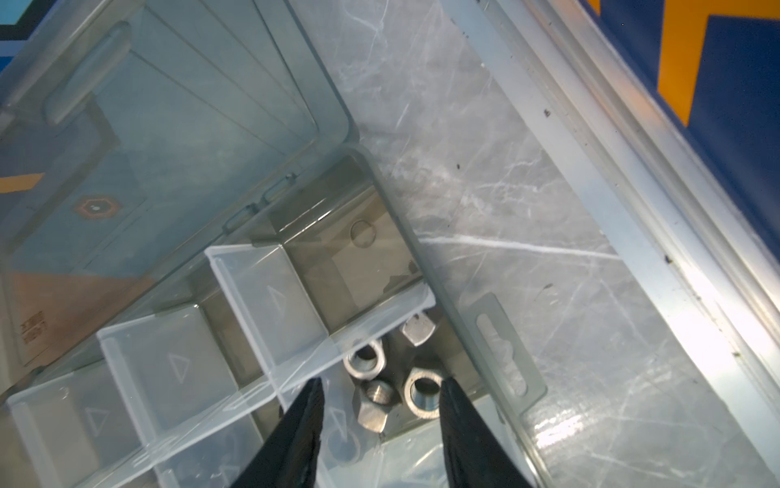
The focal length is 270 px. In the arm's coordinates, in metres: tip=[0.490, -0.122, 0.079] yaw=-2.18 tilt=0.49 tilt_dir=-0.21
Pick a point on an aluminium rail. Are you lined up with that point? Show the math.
Aluminium rail: at (612, 210)
Spot straight below the gripper: (406, 332)
Offset right in the picture ≈ 0.108 m
Offset up in the picture ≈ 0.064 m
Picture right, in the arm's axes = (cos(yaw), sin(yaw)) = (cos(-2.18), sin(-2.18)) = (-0.572, -0.820)
Picture up, in the arm's axes = (-sin(yaw), cos(yaw)) = (0.820, -0.572)
Move = offset right * picture right + offset up * picture up = 0.108 * (-0.572, -0.820) + 0.064 * (0.820, -0.572) = (-0.009, -0.125) m
Goal = tip + move = (0.490, -0.122) + (-0.009, -0.125) = (0.481, -0.247) m
Length of the move = sqrt((-0.009)^2 + (-0.125)^2) = 0.125 m
Lined up (within 0.02 m)? 0.125 >= 0.02, so no
